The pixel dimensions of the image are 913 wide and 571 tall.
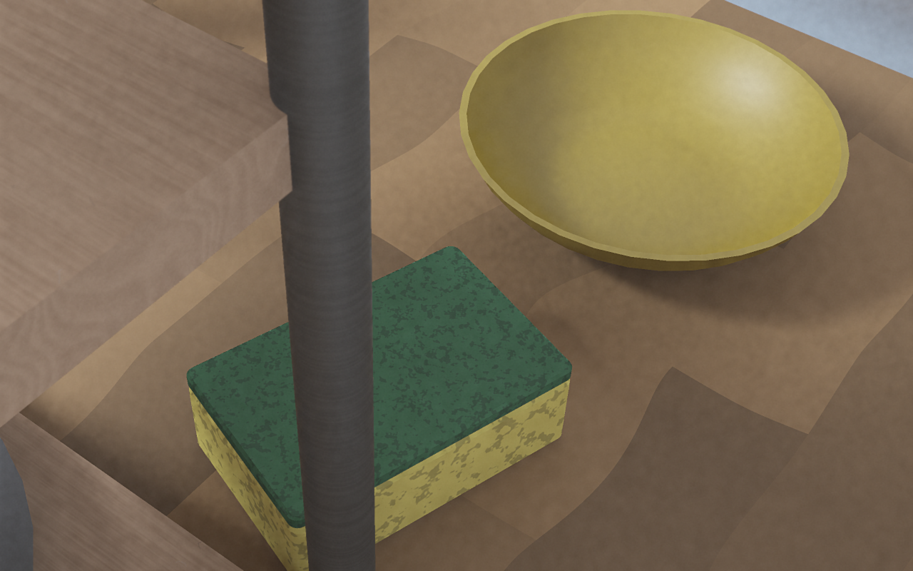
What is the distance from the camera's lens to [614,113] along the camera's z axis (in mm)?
572

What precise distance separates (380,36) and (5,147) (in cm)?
40.8

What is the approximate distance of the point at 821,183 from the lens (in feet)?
1.680

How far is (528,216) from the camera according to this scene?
480mm

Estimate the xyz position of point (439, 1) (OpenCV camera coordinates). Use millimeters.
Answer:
(-9, -139, 635)

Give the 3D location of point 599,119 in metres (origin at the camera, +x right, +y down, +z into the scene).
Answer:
(0.063, -0.073, 0.570)

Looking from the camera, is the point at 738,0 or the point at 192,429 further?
the point at 738,0

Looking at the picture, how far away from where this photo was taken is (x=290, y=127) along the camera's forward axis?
0.229 meters

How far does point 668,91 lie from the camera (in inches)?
22.60

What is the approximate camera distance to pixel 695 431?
1.508ft

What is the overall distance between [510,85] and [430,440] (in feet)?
0.664

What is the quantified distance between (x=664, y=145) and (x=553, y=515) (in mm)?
195

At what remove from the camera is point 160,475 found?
0.438 meters

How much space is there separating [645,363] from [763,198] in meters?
0.100

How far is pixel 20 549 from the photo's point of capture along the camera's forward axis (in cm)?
37.9

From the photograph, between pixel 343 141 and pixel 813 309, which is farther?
pixel 813 309

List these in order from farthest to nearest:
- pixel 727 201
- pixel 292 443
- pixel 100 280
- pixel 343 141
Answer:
pixel 727 201 → pixel 292 443 → pixel 343 141 → pixel 100 280

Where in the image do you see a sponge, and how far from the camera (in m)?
(430, 402), 0.415 m
